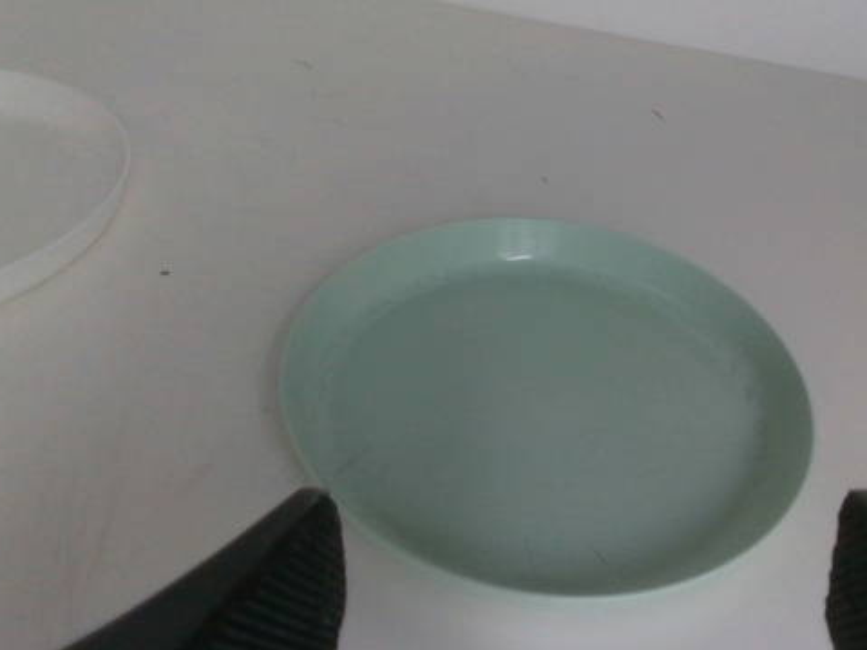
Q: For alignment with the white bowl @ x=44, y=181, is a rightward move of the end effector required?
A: no
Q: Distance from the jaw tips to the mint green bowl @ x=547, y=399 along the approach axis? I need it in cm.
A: about 18.3 cm
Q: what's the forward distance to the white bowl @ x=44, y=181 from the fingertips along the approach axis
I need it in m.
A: about 0.264 m
